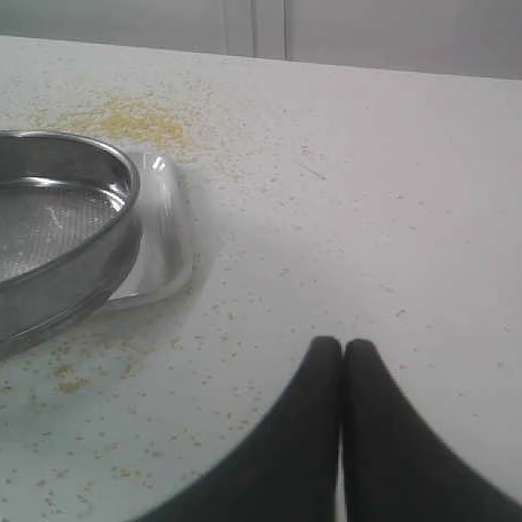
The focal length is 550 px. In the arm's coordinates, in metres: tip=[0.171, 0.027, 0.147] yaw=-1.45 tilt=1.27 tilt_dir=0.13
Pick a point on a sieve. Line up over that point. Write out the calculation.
Sieve: at (53, 236)
Where the gripper would land: below the image
Offset right in the image ≈ -0.203 m
Offset up in the image ≈ 0.229 m
Image right, in the arm's axes = (cos(yaw), sin(yaw)) = (cos(-1.45), sin(-1.45)) = (0.121, -0.993)
Image up, in the arm's axes = (-sin(yaw), cos(yaw)) = (0.993, 0.121)
Move = offset right · image right + offset up · image up = -0.203 · (0.121, -0.993) + 0.229 · (0.993, 0.121) = (0.203, 0.229) m
Target = tip + move = (0.171, 0.027) + (0.203, 0.229) = (0.374, 0.256) m
Distance to move = √(0.203² + 0.229²) = 0.306 m
Lined up already (within 0.02 m)? 0.306 ≥ 0.02, so no
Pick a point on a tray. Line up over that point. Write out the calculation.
Tray: at (159, 231)
Where the gripper would land: below the image
Offset right in the image ≈ -0.136 m
Offset up in the image ≈ 0.248 m
Image right, in the arm's axes = (cos(yaw), sin(yaw)) = (cos(-1.45), sin(-1.45)) = (0.121, -0.993)
Image up, in the arm's axes = (-sin(yaw), cos(yaw)) = (0.993, 0.121)
Move = offset right · image right + offset up · image up = -0.136 · (0.121, -0.993) + 0.248 · (0.993, 0.121) = (0.230, 0.165) m
Target = tip + move = (0.171, 0.027) + (0.230, 0.165) = (0.401, 0.192) m
Distance to move = √(0.230² + 0.165²) = 0.283 m
Lined up already (within 0.02 m)? 0.283 ≥ 0.02, so no
